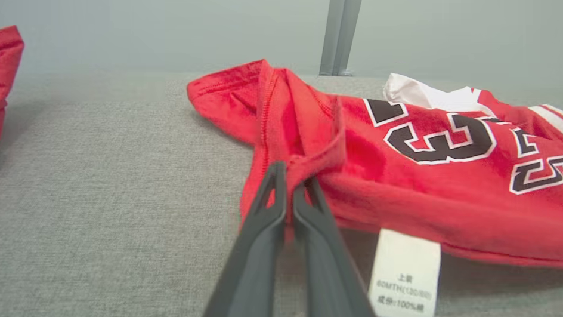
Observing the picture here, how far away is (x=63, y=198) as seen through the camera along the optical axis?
0.603 feet

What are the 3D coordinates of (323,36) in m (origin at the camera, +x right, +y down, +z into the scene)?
(0.092, -0.266, 0.635)

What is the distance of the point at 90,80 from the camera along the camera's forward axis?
0.309 meters

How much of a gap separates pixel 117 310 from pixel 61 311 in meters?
0.026

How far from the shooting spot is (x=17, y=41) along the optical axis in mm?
222

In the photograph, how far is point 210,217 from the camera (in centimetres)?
18.2

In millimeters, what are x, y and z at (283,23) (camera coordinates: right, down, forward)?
(5, -279, 603)

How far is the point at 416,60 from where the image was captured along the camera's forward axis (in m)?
0.687

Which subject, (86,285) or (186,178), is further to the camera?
(186,178)

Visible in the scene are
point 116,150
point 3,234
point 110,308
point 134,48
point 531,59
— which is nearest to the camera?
point 110,308

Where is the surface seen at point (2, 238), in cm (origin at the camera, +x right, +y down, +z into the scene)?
(-15.9, 4.6, 16.0)

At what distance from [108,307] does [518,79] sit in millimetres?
954

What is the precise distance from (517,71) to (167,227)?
901 mm

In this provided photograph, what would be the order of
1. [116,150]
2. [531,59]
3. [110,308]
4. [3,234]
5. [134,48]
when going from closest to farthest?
[110,308]
[3,234]
[116,150]
[134,48]
[531,59]

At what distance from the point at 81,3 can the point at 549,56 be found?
1.046 m

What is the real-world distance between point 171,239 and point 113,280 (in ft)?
0.112

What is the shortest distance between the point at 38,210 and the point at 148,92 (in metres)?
0.155

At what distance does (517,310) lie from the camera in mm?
153

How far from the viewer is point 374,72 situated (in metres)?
0.702

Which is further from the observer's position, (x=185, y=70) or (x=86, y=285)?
(x=185, y=70)

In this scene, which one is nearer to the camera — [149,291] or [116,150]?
[149,291]

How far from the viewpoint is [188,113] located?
0.269 metres

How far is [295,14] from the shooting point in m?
0.594
